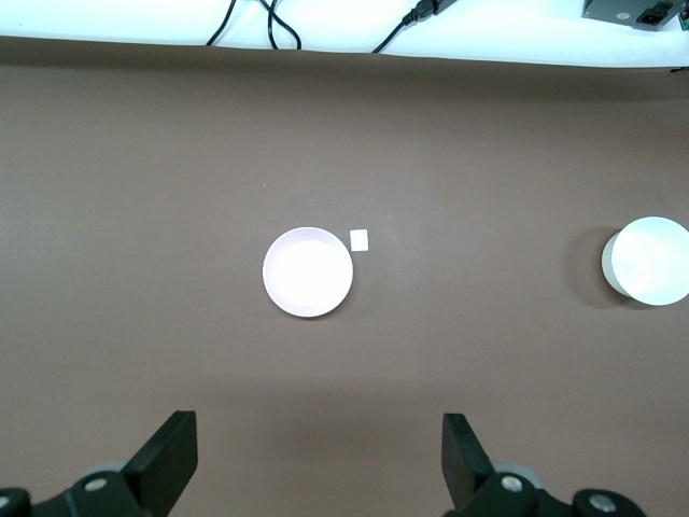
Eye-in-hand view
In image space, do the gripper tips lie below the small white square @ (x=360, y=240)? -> Yes.
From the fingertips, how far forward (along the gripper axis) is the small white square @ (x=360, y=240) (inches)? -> Roughly 17.1 in.
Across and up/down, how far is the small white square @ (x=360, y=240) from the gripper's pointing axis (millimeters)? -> It's 27 mm right and 56 mm up in the gripper's frame.
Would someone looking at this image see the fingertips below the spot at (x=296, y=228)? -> Yes.
